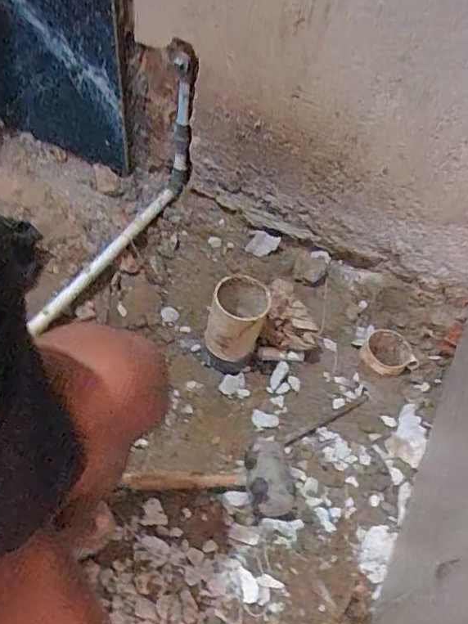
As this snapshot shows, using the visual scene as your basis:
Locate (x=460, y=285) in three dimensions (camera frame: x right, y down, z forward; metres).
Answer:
(0.449, -0.053, 1.024)

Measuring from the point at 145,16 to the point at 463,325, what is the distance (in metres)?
0.872

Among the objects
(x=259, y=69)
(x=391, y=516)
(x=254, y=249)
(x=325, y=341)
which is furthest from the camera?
(x=254, y=249)

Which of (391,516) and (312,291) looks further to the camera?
(312,291)

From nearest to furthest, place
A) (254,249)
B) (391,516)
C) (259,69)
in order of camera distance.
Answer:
(391,516) < (259,69) < (254,249)

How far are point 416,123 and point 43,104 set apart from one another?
0.845m

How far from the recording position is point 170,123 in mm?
1143

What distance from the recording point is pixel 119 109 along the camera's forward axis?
44.94 inches

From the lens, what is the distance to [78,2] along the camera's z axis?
1.019 metres

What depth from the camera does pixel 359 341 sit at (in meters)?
1.043

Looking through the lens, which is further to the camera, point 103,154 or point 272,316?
point 103,154

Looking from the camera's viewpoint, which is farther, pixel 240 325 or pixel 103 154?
pixel 103 154

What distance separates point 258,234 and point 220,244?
91mm

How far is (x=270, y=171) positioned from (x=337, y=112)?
21.5cm

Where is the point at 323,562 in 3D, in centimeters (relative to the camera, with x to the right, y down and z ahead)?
(13.0, 36.3, 72.3)

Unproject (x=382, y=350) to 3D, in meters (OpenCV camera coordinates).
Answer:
(0.298, 0.078, 1.025)

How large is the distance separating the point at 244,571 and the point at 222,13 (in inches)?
35.79

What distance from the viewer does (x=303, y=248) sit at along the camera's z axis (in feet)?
3.773

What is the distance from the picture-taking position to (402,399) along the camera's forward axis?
0.962 meters

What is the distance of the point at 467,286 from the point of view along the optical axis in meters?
1.016

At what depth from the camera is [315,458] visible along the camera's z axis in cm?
84.9

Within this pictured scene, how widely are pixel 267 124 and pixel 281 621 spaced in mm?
850

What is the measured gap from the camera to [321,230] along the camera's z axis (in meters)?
1.105
